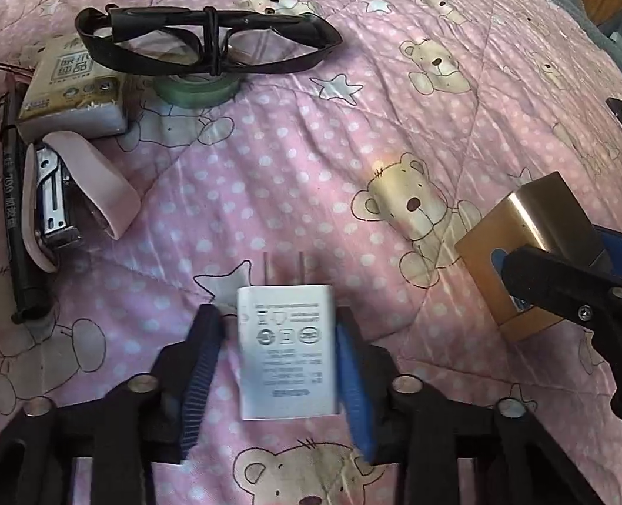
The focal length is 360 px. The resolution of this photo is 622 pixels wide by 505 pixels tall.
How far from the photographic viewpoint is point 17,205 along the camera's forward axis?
114 millimetres

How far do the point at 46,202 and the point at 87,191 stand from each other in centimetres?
2.2

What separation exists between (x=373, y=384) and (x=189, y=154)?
0.401ft

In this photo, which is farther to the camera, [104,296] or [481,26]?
[481,26]

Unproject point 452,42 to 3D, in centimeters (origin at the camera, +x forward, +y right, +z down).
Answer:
(24.0, 12.0, -16.5)

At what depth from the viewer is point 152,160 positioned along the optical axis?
145mm

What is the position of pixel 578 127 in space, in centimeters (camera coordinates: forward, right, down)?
(23.2, 23.2, -9.8)

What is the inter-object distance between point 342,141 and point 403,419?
0.132 m

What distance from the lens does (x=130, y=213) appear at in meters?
0.124

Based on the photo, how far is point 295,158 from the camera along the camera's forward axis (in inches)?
6.28

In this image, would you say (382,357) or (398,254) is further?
(398,254)

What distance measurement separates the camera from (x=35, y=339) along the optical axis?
0.342 ft

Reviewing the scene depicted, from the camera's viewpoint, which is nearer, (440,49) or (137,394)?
(137,394)

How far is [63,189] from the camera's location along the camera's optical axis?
115mm

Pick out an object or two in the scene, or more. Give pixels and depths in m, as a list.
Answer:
- white charger plug (287, 353): 0.105 m
- gold box (534, 236): 0.114 m
- pink bear quilt (334, 153): 0.165 m
- pink stapler (67, 184): 0.117 m
- black marker (13, 206): 0.113 m
- green tape roll (199, 92): 0.161 m

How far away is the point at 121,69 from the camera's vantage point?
0.435 ft

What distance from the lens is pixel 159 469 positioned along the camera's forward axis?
9.8 centimetres

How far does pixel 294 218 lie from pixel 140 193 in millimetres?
66
